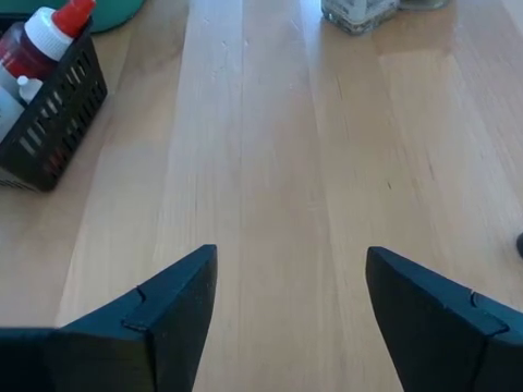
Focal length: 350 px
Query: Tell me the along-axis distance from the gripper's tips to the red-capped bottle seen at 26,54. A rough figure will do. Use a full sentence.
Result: Moving straight along its axis, the tool tip reaches the level of the red-capped bottle seen at 26,54 after 12 cm.
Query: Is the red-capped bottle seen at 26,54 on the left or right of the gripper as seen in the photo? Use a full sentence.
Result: To reach the red-capped bottle seen at 26,54, the hand has to go left.
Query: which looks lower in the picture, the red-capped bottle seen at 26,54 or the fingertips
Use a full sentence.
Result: In the picture, the fingertips appear lower than the red-capped bottle seen at 26,54.
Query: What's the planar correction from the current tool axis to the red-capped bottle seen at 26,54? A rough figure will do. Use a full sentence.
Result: To line the gripper up with the red-capped bottle seen at 26,54 in its own frame, it should move 14 cm to the left and 7 cm up.
